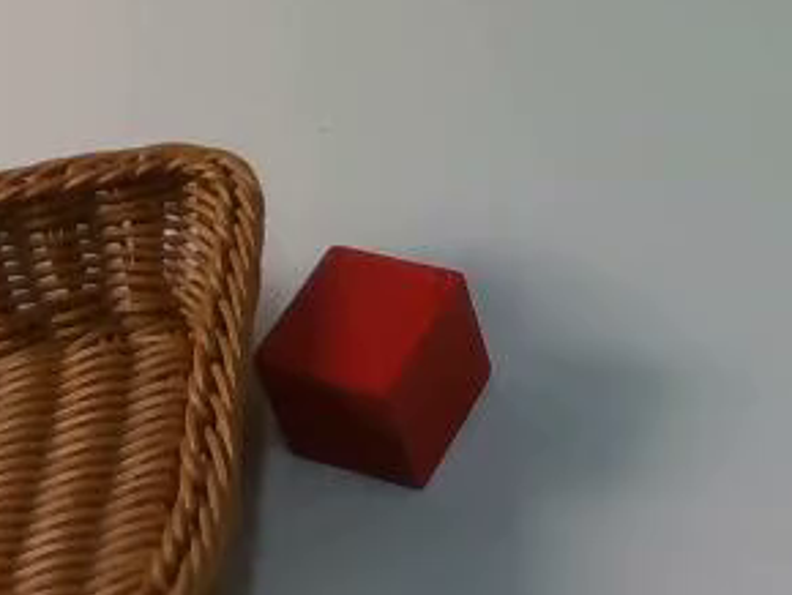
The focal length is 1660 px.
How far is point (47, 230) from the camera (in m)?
0.550
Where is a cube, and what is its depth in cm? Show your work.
Position in the image: (370, 361)
Opposite edges: (267, 330), (482, 395)
Apparent span = √((482 − 267)² + (395 − 330)²) = 225 px
Physical span ≈ 7.3 cm
Depth = focal length × physical span / apparent span = 1660 × 7.3 / 225 = 53.9 cm
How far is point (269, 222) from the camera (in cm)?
61.6
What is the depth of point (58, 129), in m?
0.676
